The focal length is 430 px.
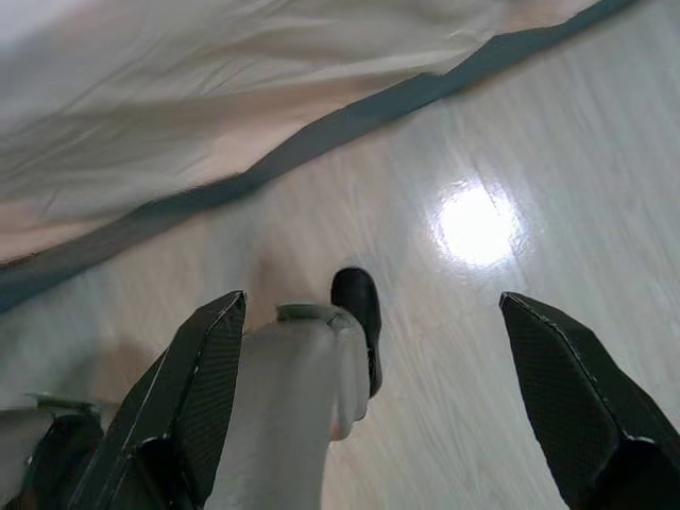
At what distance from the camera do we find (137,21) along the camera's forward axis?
0.708ft

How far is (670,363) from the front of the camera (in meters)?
0.580

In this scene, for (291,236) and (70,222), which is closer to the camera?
(70,222)

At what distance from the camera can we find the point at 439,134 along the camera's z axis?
0.601 meters

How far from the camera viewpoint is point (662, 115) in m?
0.577

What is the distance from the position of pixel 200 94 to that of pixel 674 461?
0.954 feet

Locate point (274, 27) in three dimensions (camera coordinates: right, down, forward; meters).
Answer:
(-0.038, -0.130, 0.253)

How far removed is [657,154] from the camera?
1.896 feet

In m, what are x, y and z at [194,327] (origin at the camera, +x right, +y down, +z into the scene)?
(-0.030, 0.017, 0.089)

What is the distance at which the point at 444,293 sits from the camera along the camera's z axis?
60.8 centimetres

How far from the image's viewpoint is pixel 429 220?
608 mm

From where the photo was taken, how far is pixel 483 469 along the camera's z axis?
0.600 m

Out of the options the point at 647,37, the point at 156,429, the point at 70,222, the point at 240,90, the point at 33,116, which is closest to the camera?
the point at 156,429

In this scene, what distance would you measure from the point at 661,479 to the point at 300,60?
0.291 m

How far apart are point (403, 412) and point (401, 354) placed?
0.084m

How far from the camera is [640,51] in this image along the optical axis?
0.579 m

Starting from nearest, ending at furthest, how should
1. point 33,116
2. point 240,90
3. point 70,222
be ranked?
point 33,116
point 240,90
point 70,222

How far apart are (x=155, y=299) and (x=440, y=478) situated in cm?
49.1

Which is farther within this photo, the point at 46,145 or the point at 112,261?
the point at 112,261

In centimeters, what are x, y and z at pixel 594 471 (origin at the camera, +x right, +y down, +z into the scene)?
(4.3, 3.8, 7.2)

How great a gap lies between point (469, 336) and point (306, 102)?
407 mm

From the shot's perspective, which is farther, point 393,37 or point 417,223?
point 417,223

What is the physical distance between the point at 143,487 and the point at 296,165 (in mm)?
574
